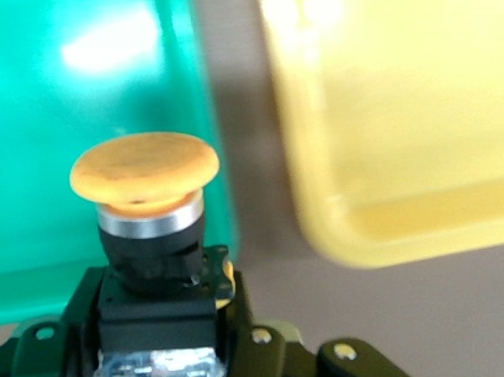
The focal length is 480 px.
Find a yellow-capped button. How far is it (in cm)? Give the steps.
Position in the image: (142, 175)
Edges: (72, 187), (218, 162)
Span in the image = √((218 - 72)² + (187 - 162)²) = 148 px
Real span ≈ 3.9 cm
Distance = focal length × real span / span in the image = 480 × 3.9 / 148 = 12.6 cm
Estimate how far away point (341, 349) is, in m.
0.108
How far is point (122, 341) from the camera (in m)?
0.127
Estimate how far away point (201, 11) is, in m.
0.258
